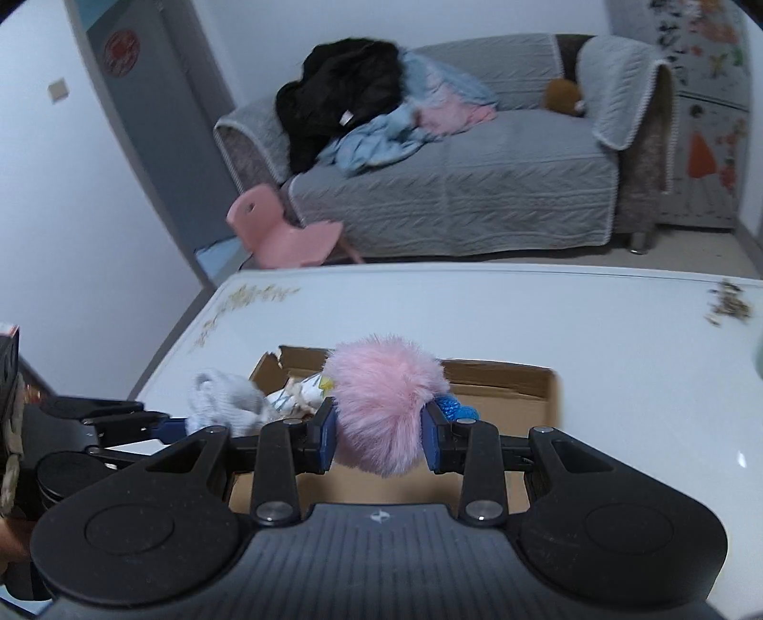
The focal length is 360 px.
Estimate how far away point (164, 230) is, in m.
1.233
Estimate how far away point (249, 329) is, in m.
0.500
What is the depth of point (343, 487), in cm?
28.5
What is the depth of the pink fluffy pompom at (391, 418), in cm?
14.2
